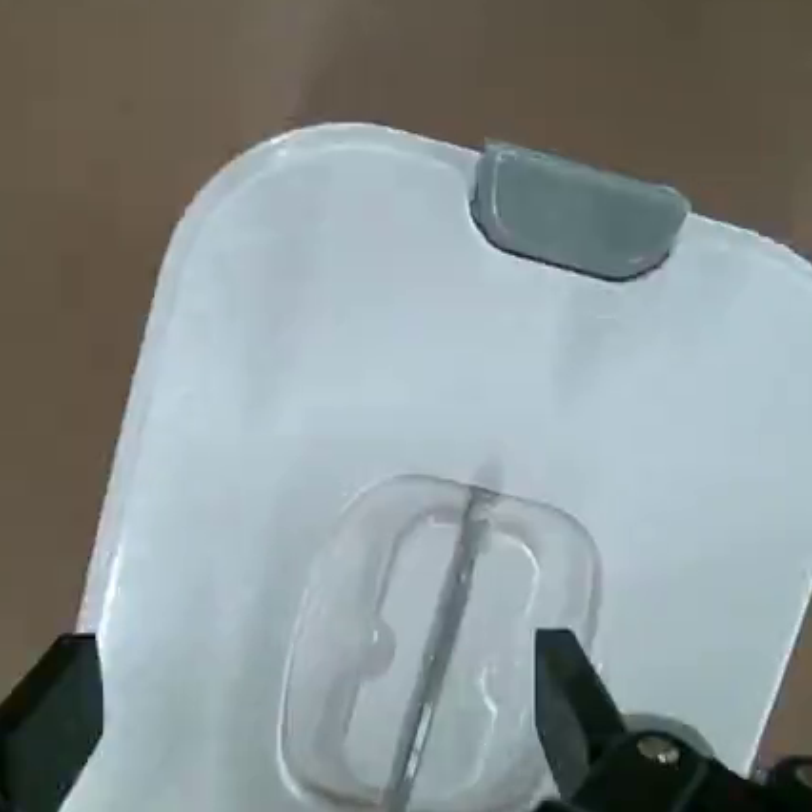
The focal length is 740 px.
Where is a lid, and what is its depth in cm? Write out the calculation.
Pixel: (410, 431)
Edge pixels: (117, 457), (809, 593)
Size in the image = sqrt((809 - 117)^2 + (593 - 457)^2) = 705 px
True size ≈ 23.6 cm
Depth = focal length * true size / size in the image = 740 * 23.6 / 705 = 24.8 cm
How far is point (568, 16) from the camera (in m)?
0.352
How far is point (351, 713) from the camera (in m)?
0.250
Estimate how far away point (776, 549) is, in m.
0.246
